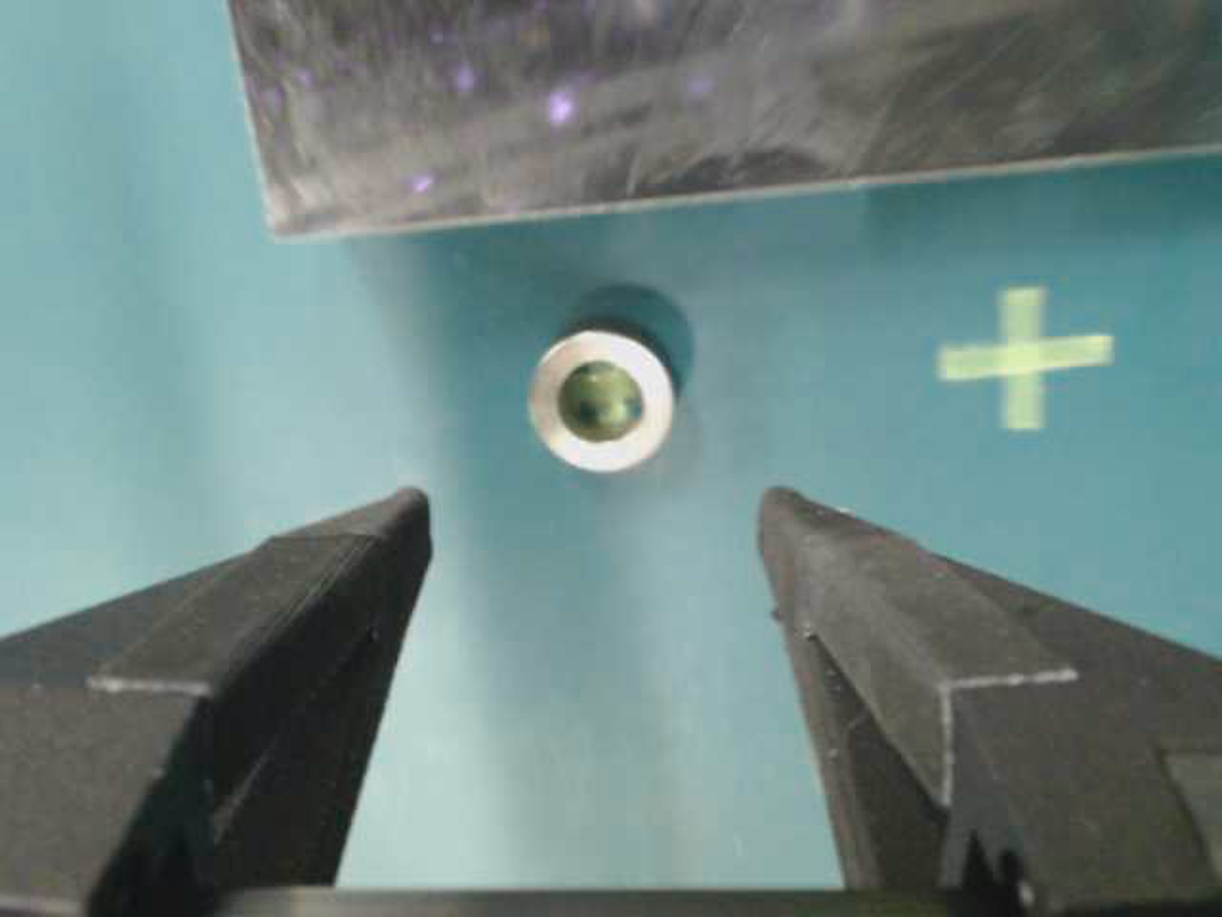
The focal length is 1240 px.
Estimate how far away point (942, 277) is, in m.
0.207
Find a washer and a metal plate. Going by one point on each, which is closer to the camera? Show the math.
Washer: pixel (602, 400), depth ≈ 22.0 cm
Metal plate: pixel (726, 98), depth ≈ 17.7 cm
Depths: 17.7 < 22.0
Closer to the camera: metal plate
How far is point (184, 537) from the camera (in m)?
0.239
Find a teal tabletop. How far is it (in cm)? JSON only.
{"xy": [575, 767], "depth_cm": 24.9}
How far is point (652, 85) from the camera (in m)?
0.177
